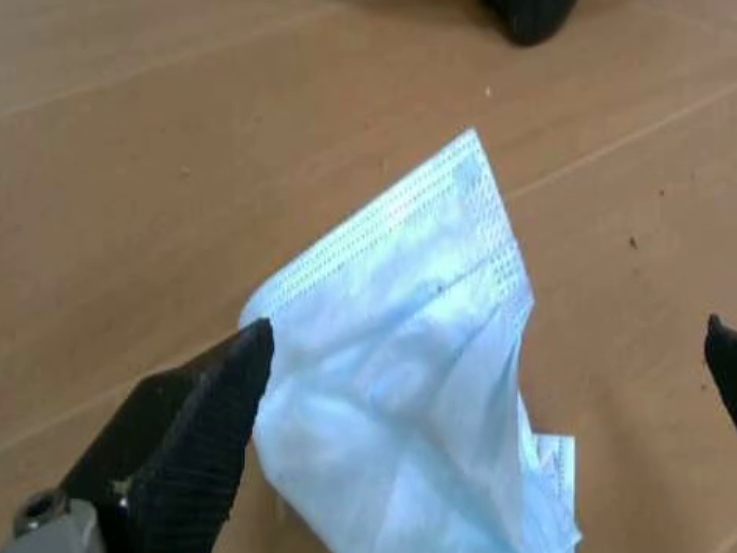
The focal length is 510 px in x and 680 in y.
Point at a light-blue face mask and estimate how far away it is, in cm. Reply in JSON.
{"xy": [396, 440], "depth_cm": 17.3}
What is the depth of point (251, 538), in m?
0.180
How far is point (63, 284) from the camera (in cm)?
21.7
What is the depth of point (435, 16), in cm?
30.5
